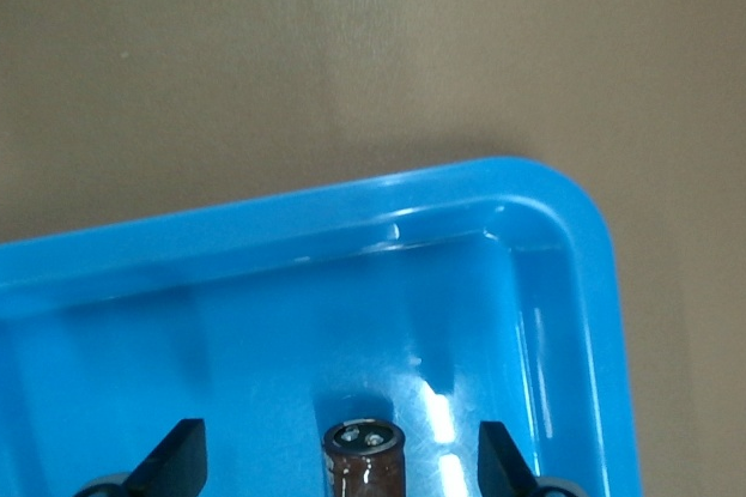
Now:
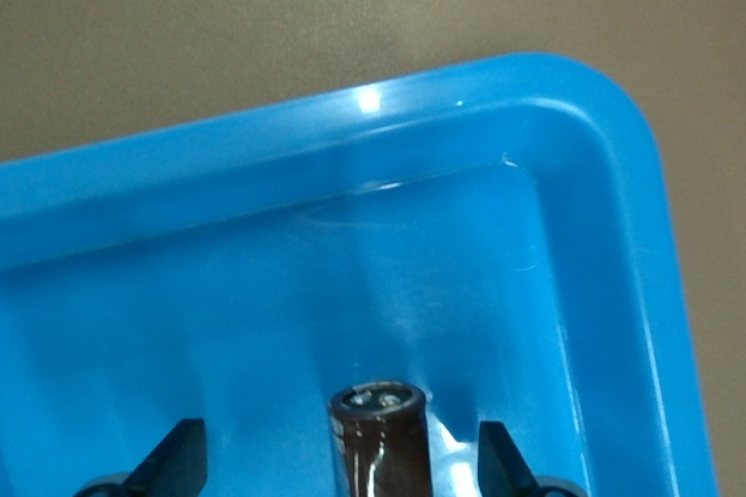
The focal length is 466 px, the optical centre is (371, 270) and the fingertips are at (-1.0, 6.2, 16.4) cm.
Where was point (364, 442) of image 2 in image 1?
[351, 476]
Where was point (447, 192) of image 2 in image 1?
[435, 259]
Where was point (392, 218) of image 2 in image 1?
[387, 278]
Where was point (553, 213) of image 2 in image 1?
[524, 279]
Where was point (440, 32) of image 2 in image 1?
[437, 127]
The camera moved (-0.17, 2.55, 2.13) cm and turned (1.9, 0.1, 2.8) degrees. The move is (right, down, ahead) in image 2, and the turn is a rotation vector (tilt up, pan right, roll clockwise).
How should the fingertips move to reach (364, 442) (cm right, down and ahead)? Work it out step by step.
Match in image 1: (351, 476)
Lens distortion: small
With the camera's turn undone = (351, 476) rotated by (-1.9, -0.1, -2.8) degrees = (360, 496)
Shift in y = 496 - 442 = 54 px
Pixels from centre = 496 - 270 = 226 px
Depth = (focal length × move down - pixels from centre × move ahead) / shift = (466 × 2.55 - 226 × 2.13) / 54 = (1188.3 - 481.38) / 54 = 706.92 / 54 = 13.1 cm
Right of the camera = (x - centre x) × depth / focal length = (364 - 371) × 13.1 / 466 = -0.2 cm
Down from the camera = (y - centre y) × depth / focal length = (442 - 270) × 13.1 / 466 = 4.8 cm
From the fingertips = (right, down, depth) - fingertips = (-0.2, 4.8, 13.1) - (-1.0, 6.2, 16.4) = (0.8, -1.4, -3.3) cm
Is that point where the fingertips would close? maybe
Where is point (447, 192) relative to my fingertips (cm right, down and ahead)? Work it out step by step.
Match in image 1: (435, 259)
Lens distortion: small
With the camera's turn undone = (435, 259) rotated by (-1.9, -0.1, -2.8) degrees = (434, 271)
Shift in y = 271 - 192 = 79 px
Pixels from centre = 271 - 270 = 1 px
Depth = (focal length × move down - pixels from centre × move ahead) / shift = (466 × 2.55 - 1 × 2.13) / 79 = (1188.3 - 2.13) / 79 = 1186.17 / 79 = 15.0 cm
Right of the camera = (x - centre x) × depth / focal length = (447 - 371) × 15.0 / 466 = 2.4 cm
Down from the camera = (y - centre y) × depth / focal length = (192 - 270) × 15.0 / 466 = -2.5 cm
From the fingertips = (right, down, depth) - fingertips = (2.4, -2.5, 15.0) - (-1.0, 6.2, 16.4) = (3.4, -8.7, -1.4) cm
Is that point where the fingertips would close? no
